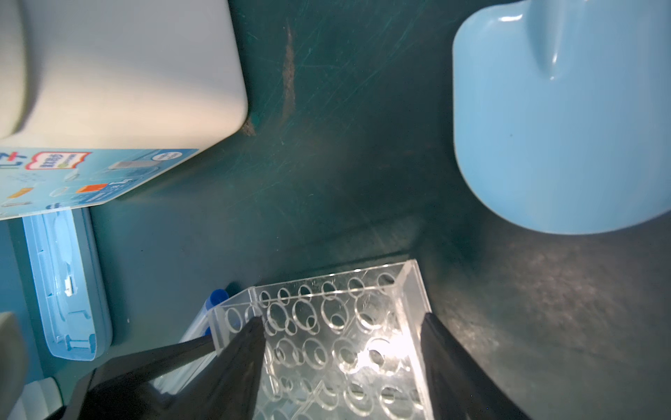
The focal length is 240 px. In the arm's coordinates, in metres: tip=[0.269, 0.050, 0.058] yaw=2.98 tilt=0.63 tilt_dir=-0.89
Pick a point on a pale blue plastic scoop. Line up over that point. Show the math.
Pale blue plastic scoop: pixel (562, 67)
Where the gripper would land: (375, 279)
Gap right in the image: about 0.078 m
Gap up in the image: about 0.096 m
Image right, in the arm's axes = (cos(yaw), sin(yaw)) = (cos(2.98), sin(2.98)) = (-0.987, 0.161)
Image up, in the arm's axes = (-sin(yaw), cos(yaw)) = (-0.161, -0.987)
Move = gap right * image right + gap up * image up = 0.078 * (-0.987, 0.161) + 0.096 * (-0.161, -0.987) = (-0.092, -0.082) m
New position = tip + move = (0.269, 0.050) + (-0.092, -0.082) = (0.177, -0.032) m
Length of the move = sqrt((-0.092)^2 + (-0.082)^2) = 0.123 m
Already lined up (within 0.02 m)? 0.123 >= 0.02, so no
